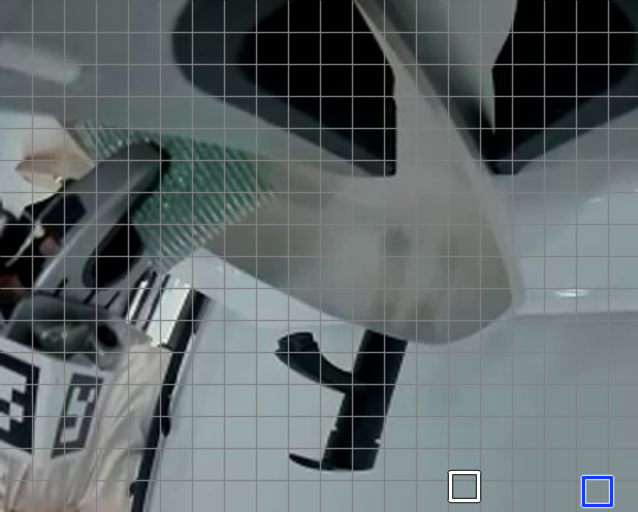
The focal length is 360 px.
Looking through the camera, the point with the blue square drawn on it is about 19 centimeters away.
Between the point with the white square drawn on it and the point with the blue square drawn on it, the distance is 12 centimeters.
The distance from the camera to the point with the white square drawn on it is 27 centimeters.
